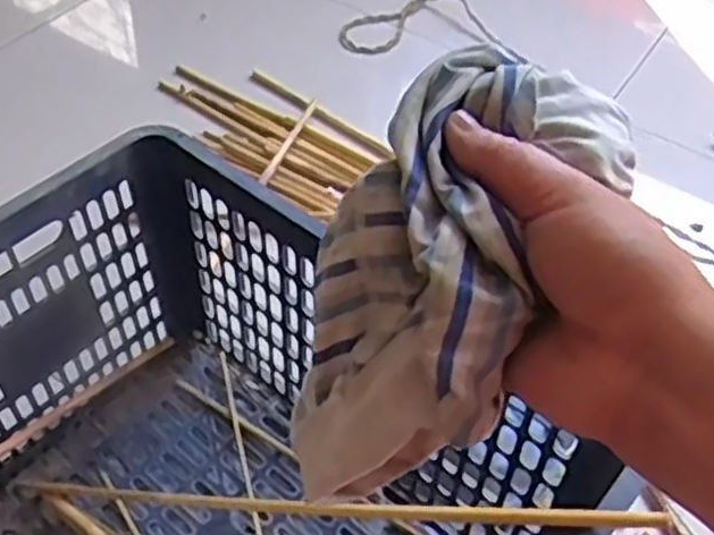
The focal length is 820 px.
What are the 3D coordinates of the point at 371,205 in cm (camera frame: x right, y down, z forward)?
(0.5, -2.3, 30.2)

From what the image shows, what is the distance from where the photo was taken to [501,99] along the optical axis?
11.75 inches

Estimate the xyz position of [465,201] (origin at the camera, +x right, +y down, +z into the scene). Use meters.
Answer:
(0.038, -0.023, 0.285)

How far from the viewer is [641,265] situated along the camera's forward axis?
0.24 metres

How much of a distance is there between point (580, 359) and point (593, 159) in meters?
0.07

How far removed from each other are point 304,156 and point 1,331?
19.93 inches

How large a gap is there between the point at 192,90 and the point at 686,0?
2.865ft

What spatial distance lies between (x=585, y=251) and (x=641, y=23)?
1.46m

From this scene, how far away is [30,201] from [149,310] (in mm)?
211

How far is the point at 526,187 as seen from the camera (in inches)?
10.94

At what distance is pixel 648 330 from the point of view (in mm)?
242

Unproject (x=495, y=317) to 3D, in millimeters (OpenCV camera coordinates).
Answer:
(45, 17, 272)

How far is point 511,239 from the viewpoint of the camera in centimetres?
28.0

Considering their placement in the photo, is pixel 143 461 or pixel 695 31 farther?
pixel 695 31

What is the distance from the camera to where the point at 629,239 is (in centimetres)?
25.0

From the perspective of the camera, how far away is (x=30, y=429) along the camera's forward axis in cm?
77.7

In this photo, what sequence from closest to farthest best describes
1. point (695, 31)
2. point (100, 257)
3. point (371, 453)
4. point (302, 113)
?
1. point (371, 453)
2. point (100, 257)
3. point (302, 113)
4. point (695, 31)

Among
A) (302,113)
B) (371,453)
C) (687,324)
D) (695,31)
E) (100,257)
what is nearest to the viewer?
(687,324)

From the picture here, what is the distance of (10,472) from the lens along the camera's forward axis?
0.78 metres

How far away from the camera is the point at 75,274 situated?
28.39 inches

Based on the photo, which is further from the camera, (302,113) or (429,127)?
(302,113)

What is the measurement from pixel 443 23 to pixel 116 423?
2.882 feet

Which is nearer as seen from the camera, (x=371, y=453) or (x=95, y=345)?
(x=371, y=453)
